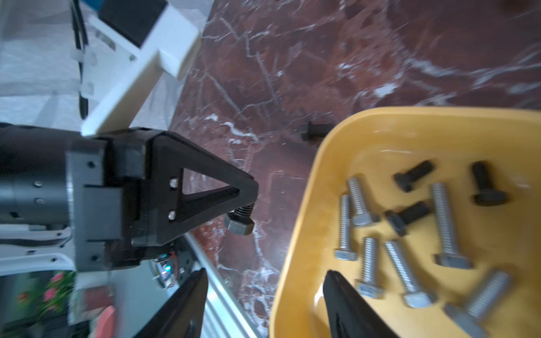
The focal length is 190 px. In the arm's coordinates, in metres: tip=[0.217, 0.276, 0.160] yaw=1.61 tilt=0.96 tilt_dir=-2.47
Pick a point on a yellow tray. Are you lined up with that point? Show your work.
Yellow tray: at (384, 140)
Going straight down, the gripper lands at: (348, 251)
Gap right in the image ≈ 0.044 m
Gap up in the image ≈ 0.104 m
Image right, in the arm's axes = (cos(yaw), sin(yaw)) = (cos(1.61), sin(1.61)) = (-0.039, 0.999)
Image up, in the arm's axes = (-sin(yaw), cos(yaw)) = (-0.999, -0.039)
Move = gap right * image right + gap up * image up = 0.044 * (-0.039, 0.999) + 0.104 * (-0.999, -0.039) = (-0.106, 0.040) m
Goal = tip + move = (0.217, 0.276) + (-0.106, 0.040) = (0.111, 0.316) m
Distance to move = sqrt((-0.106)^2 + 0.040^2) = 0.113 m
Lined up (within 0.02 m)? 0.113 >= 0.02, so no
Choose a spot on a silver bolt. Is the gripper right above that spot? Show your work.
Silver bolt: at (418, 297)
Going straight down, the gripper lands at: (348, 251)
Gap right in the image ≈ 0.052 m
Gap up in the image ≈ -0.027 m
Image right, in the arm's axes = (cos(yaw), sin(yaw)) = (cos(1.61), sin(1.61)) = (-0.039, 0.999)
Image up, in the arm's axes = (-sin(yaw), cos(yaw)) = (-0.999, -0.039)
Move = gap right * image right + gap up * image up = 0.052 * (-0.039, 0.999) + (-0.027) * (-0.999, -0.039) = (0.025, 0.053) m
Goal = tip + move = (0.217, 0.276) + (0.025, 0.053) = (0.242, 0.329) m
Distance to move = sqrt(0.025^2 + 0.053^2) = 0.059 m
Lined up (within 0.02 m)? 0.059 >= 0.02, so no
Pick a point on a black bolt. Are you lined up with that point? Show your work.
Black bolt: at (404, 180)
Going straight down, the gripper lands at: (348, 251)
Gap right in the image ≈ 0.056 m
Gap up in the image ≈ 0.063 m
Image right, in the arm's axes = (cos(yaw), sin(yaw)) = (cos(1.61), sin(1.61)) = (-0.039, 0.999)
Image up, in the arm's axes = (-sin(yaw), cos(yaw)) = (-0.999, -0.039)
Move = gap right * image right + gap up * image up = 0.056 * (-0.039, 0.999) + 0.063 * (-0.999, -0.039) = (-0.065, 0.053) m
Goal = tip + move = (0.217, 0.276) + (-0.065, 0.053) = (0.152, 0.329) m
Distance to move = sqrt((-0.065)^2 + 0.053^2) = 0.084 m
Lined up (within 0.02 m)? 0.084 >= 0.02, so no
